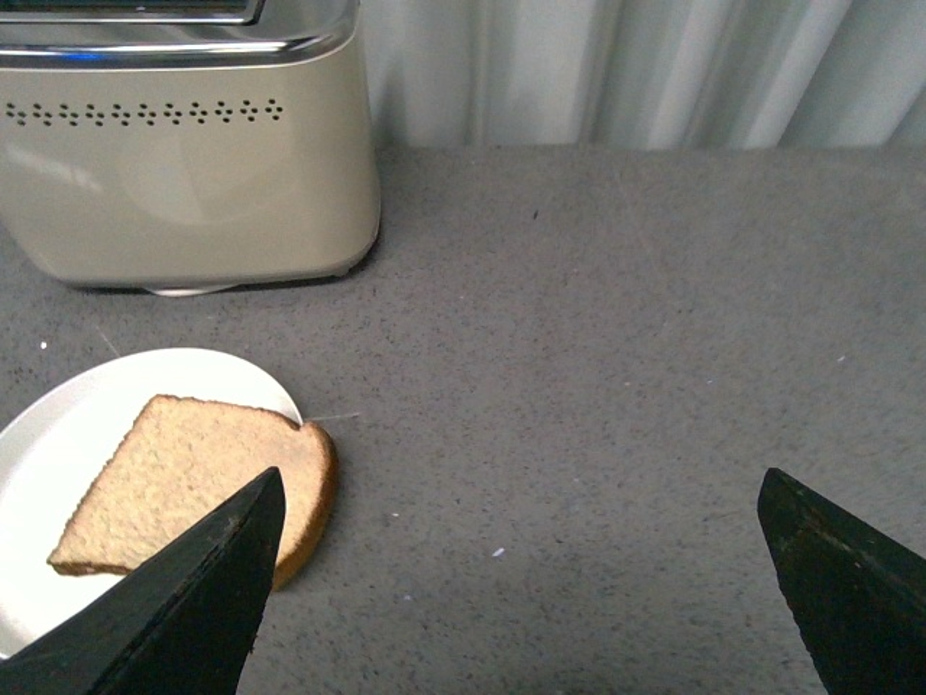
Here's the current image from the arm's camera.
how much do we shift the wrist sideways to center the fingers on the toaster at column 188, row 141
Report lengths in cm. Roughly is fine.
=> left: 16 centimetres
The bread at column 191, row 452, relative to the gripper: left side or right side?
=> left
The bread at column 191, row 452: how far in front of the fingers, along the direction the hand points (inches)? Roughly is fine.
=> 7 inches
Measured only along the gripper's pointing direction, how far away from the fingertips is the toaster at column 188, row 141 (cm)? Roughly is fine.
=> 26 centimetres
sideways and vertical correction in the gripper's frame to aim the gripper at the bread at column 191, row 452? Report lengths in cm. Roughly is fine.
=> left: 16 centimetres / down: 14 centimetres
